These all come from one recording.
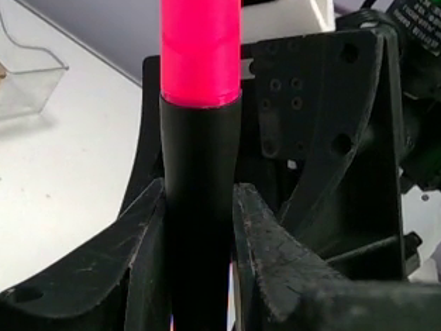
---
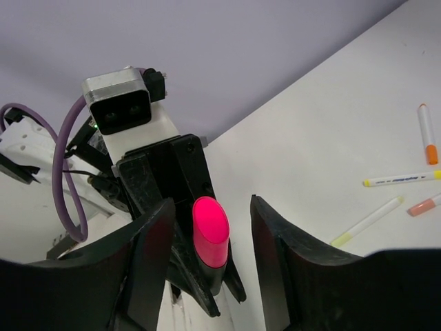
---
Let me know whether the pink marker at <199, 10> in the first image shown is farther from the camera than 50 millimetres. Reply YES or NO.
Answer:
YES.
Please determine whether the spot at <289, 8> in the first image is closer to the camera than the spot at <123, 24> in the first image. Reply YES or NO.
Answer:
YES.
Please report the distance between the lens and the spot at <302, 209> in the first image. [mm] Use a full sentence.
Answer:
From where the picture was taken, the spot at <302, 209> in the first image is about 183 millimetres away.
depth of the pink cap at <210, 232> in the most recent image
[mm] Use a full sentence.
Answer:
The pink cap at <210, 232> in the most recent image appears at a camera distance of 135 millimetres.
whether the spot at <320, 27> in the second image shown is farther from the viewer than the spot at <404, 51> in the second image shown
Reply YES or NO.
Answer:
YES.
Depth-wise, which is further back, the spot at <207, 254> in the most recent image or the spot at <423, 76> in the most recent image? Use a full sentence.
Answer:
Between the spot at <207, 254> in the most recent image and the spot at <423, 76> in the most recent image, the greater distance from the camera belongs to the spot at <423, 76> in the most recent image.
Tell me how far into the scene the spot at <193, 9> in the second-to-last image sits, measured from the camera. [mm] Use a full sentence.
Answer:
The spot at <193, 9> in the second-to-last image has a depth from the camera of 101 millimetres.
